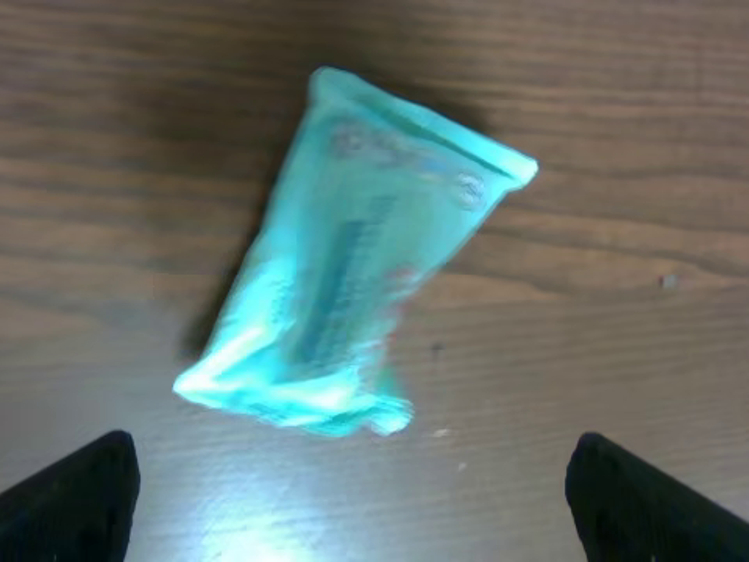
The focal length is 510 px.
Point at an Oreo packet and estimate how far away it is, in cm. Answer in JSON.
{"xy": [397, 180], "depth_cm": 17.0}
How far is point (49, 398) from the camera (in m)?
0.178
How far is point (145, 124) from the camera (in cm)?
18.1
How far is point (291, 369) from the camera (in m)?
0.165
